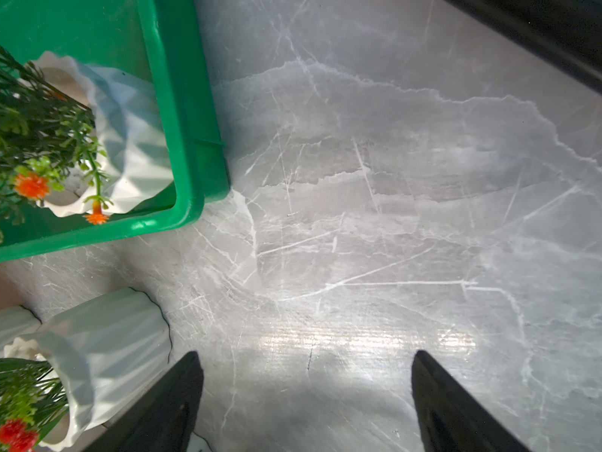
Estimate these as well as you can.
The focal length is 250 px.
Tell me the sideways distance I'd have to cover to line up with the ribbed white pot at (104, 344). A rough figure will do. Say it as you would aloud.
Left sixteen centimetres

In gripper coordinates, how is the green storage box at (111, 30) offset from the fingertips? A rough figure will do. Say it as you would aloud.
Left seventeen centimetres, up thirteen centimetres, forward twenty centimetres

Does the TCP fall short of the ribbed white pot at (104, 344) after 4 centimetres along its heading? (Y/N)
Y

